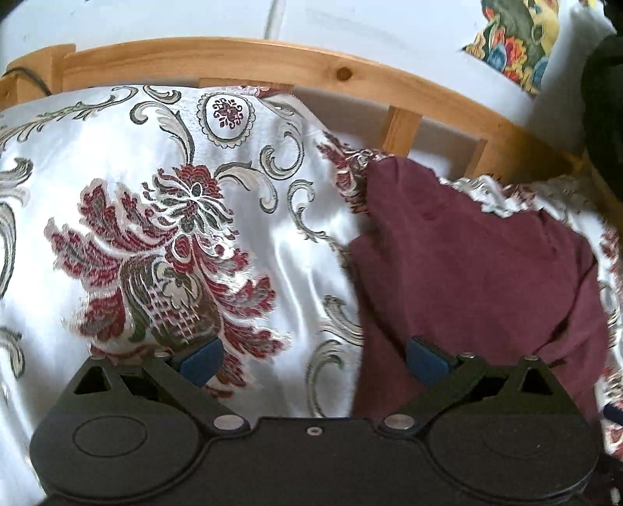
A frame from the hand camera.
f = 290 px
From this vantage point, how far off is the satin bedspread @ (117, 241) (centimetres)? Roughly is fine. 13 cm
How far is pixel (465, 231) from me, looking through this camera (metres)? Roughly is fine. 0.28 m
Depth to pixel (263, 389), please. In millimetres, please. 154 mm
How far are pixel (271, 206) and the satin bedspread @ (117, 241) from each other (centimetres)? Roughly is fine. 14 cm
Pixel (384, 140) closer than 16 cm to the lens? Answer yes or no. no
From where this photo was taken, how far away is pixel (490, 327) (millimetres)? 212 mm
